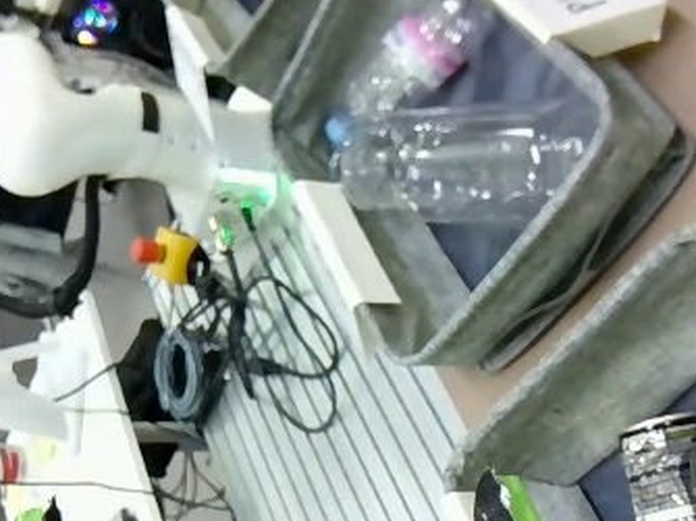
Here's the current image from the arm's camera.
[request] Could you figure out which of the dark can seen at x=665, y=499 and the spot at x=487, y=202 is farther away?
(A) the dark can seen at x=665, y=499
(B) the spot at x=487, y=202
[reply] B
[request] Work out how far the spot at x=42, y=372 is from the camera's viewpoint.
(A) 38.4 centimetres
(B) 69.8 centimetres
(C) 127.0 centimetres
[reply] C
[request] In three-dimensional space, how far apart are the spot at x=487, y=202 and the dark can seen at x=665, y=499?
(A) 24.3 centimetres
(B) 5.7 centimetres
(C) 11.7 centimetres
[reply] A
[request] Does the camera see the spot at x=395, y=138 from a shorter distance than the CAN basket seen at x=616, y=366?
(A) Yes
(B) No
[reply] B
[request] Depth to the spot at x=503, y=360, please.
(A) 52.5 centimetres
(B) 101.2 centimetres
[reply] A
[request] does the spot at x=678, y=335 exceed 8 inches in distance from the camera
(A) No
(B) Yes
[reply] B
